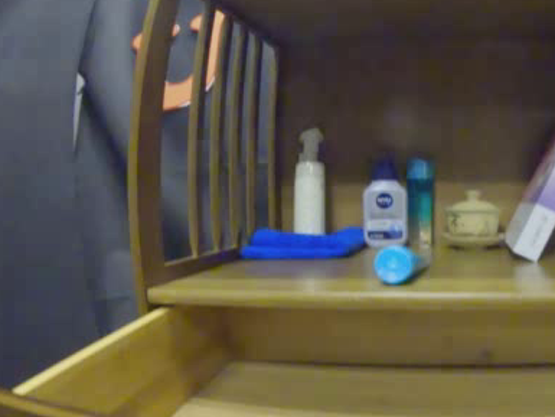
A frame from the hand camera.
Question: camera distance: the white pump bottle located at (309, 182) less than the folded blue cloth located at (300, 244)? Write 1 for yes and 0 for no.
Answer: 0

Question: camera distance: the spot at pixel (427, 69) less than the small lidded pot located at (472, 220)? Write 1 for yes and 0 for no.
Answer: 0

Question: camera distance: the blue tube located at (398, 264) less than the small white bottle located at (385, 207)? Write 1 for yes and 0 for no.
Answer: 1

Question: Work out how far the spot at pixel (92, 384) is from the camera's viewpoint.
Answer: about 29.6cm

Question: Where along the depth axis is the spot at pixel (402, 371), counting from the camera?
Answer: about 43.0cm

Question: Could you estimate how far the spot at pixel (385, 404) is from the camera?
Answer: about 36.5cm

